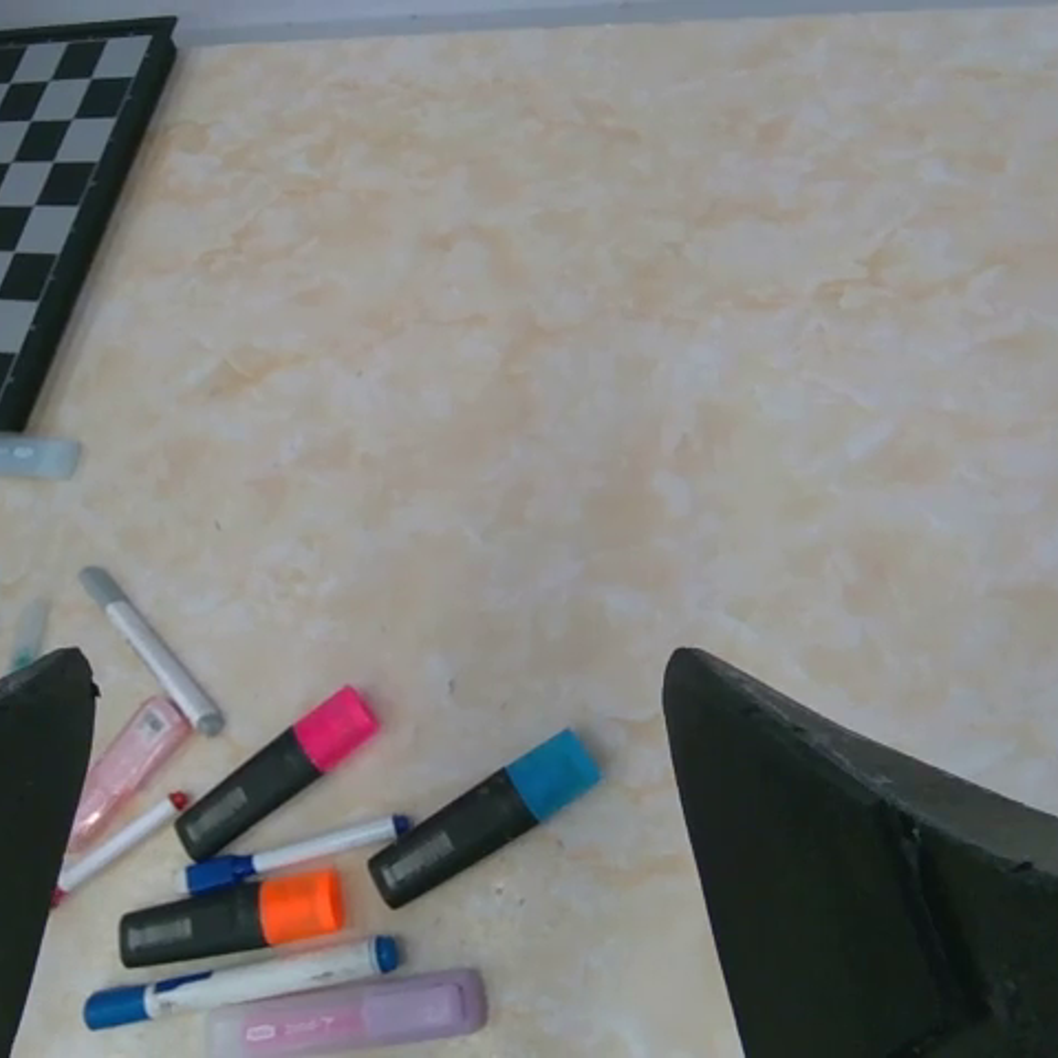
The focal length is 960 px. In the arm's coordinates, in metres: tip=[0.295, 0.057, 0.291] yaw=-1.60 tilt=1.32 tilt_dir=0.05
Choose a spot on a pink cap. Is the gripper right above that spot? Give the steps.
Pink cap: pixel (336, 728)
Where the gripper would land: (587, 861)
Gap right in the image ≈ -0.106 m
Gap up in the image ≈ 0.058 m
Image right, in the arm's axes = (cos(yaw), sin(yaw)) = (cos(-1.60), sin(-1.60)) = (-0.029, -1.000)
Image up, in the arm's axes = (-sin(yaw), cos(yaw)) = (1.000, -0.029)
Move = gap right × image right + gap up × image up = -0.106 × (-0.029, -1.000) + 0.058 × (1.000, -0.029) = (0.061, 0.104) m
New position = tip + move = (0.295, 0.057) + (0.061, 0.104) = (0.356, 0.161) m
Distance to move = √(0.061² + 0.104²) = 0.121 m
Lined up (within 0.02 m)? 0.121 ≥ 0.02, so no
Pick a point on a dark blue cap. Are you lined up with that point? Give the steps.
Dark blue cap: pixel (556, 770)
Where the gripper would land: (587, 861)
Gap right in the image ≈ -0.008 m
Gap up in the image ≈ 0.035 m
Image right, in the arm's axes = (cos(yaw), sin(yaw)) = (cos(-1.60), sin(-1.60)) = (-0.029, -1.000)
Image up, in the arm's axes = (-sin(yaw), cos(yaw)) = (1.000, -0.029)
Move = gap right × image right + gap up × image up = -0.008 × (-0.029, -1.000) + 0.035 × (1.000, -0.029) = (0.035, 0.007) m
New position = tip + move = (0.295, 0.057) + (0.035, 0.007) = (0.330, 0.064) m
Distance to move = √(0.035² + 0.007²) = 0.036 m
Lined up (within 0.02 m)? 0.036 ≥ 0.02, so no
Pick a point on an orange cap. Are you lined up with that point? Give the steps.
Orange cap: pixel (303, 902)
Where the gripper would land: (587, 861)
Gap right in the image ≈ -0.120 m
Gap up in the image ≈ -0.014 m
Image right, in the arm's axes = (cos(yaw), sin(yaw)) = (cos(-1.60), sin(-1.60)) = (-0.029, -1.000)
Image up, in the arm's axes = (-sin(yaw), cos(yaw)) = (1.000, -0.029)
Move = gap right × image right + gap up × image up = -0.120 × (-0.029, -1.000) + (-0.014) × (1.000, -0.029) = (-0.011, 0.120) m
New position = tip + move = (0.295, 0.057) + (-0.011, 0.120) = (0.284, 0.177) m
Distance to move = √((-0.011)² + 0.120²) = 0.121 m
Lined up (within 0.02 m)? 0.121 ≥ 0.02, so no
